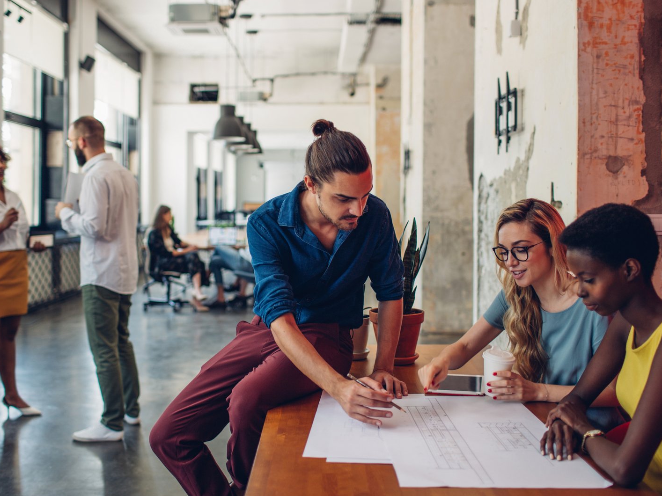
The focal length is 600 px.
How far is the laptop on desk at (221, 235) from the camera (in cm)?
696.5
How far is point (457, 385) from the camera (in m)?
1.457
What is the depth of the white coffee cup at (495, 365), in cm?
135.4
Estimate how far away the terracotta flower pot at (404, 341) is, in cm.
177.0
